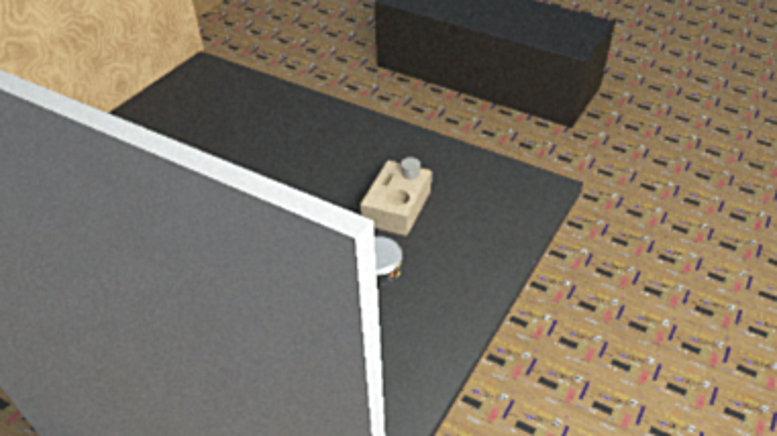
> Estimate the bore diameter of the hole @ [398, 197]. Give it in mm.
43
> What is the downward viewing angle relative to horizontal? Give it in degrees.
44
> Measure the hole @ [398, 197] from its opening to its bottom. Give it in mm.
29
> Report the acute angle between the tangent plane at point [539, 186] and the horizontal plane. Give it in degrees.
0
